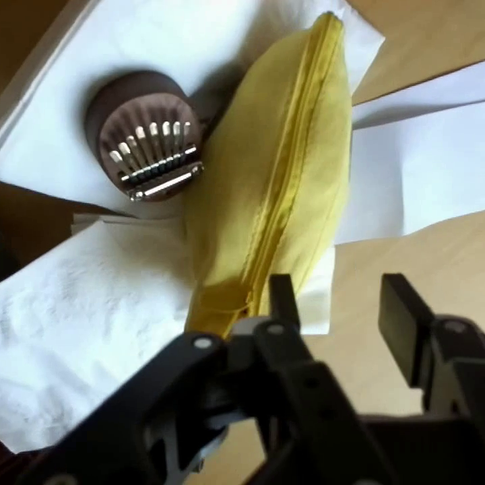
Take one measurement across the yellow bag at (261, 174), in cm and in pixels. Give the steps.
True size ≈ 7.4 cm
Endpoints: (203, 171), (348, 180)
Size in pixels = √((348 − 203)² + (180 − 171)²) = 145 px
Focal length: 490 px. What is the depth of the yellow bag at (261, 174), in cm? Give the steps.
Depth = focal length × true size ÷ size in pixels = 490 × 7.4 ÷ 145 = 25.0 cm
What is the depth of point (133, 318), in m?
0.304
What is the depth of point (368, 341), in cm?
37.9
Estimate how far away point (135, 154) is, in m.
0.225
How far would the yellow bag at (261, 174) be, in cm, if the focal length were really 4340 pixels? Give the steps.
Depth = focal length × true size ÷ size in pixels = 4340 × 7.4 ÷ 145 = 221.5 cm
